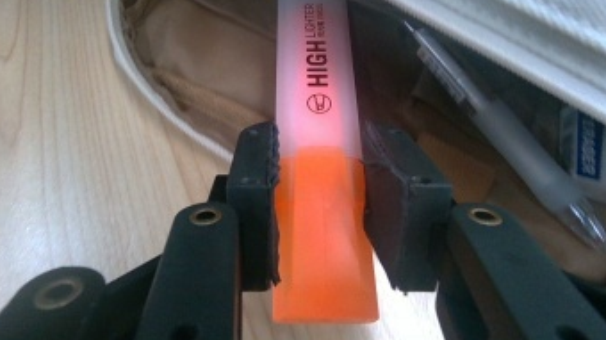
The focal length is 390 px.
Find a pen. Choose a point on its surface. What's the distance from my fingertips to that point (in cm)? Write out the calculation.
Where the fingertips would meet: pixel (317, 153), depth: about 11.2 cm
Pen: pixel (558, 193), depth: about 12.0 cm
Ahead = object depth - fingertip depth = 12.0 - 11.2 = 0.8 cm
Right of the fingertips: about 7.6 cm
Down from the fingertips: about 1.3 cm
Total distance = sqrt(ahead^2 + right^2 + down^2) = sqrt(0.8^2 + 7.6^2 + 1.3^2) = 7.8 cm
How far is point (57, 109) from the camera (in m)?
0.150
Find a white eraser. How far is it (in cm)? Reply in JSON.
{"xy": [594, 148], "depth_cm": 12.4}
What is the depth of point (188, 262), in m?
0.055
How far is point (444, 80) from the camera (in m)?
0.140
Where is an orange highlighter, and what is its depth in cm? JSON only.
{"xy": [325, 292], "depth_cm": 7.4}
